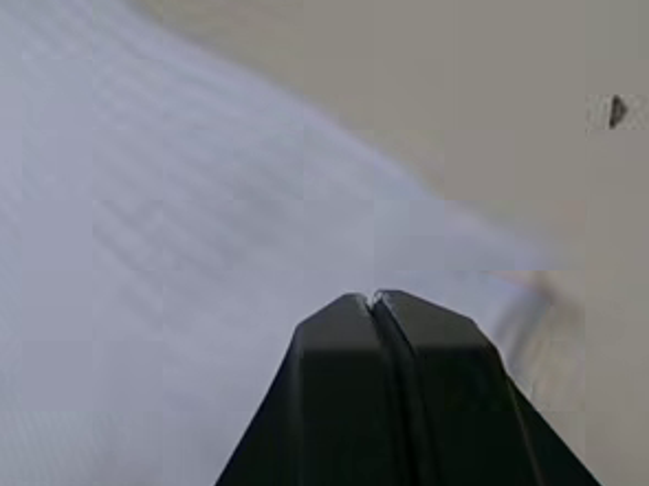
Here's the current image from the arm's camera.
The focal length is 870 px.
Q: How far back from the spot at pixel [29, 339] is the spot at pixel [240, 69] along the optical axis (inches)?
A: Around 1.1 inches deeper.
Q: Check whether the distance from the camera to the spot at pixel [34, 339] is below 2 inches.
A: No.
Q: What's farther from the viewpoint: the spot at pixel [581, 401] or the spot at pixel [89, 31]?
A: The spot at pixel [89, 31] is further away.
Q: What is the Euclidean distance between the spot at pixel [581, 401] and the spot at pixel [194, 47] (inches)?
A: Estimated: 3.4 inches.
